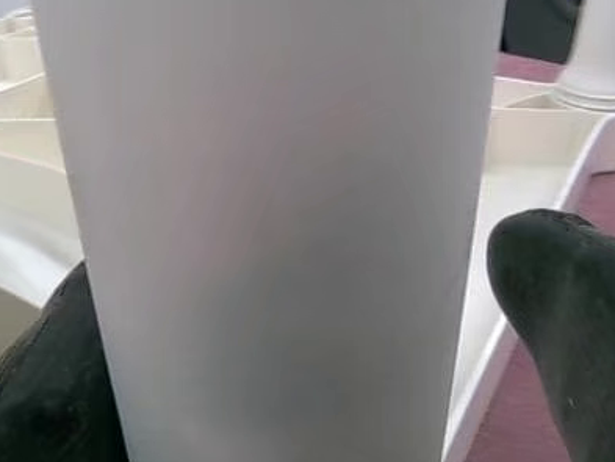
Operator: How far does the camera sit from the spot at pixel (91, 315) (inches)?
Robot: 2.8
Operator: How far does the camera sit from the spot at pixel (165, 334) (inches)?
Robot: 2.4
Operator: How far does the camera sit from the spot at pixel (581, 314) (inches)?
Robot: 3.0
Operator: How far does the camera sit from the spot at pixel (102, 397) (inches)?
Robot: 2.6
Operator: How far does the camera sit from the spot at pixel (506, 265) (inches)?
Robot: 3.8
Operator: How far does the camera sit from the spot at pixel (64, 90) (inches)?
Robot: 2.3
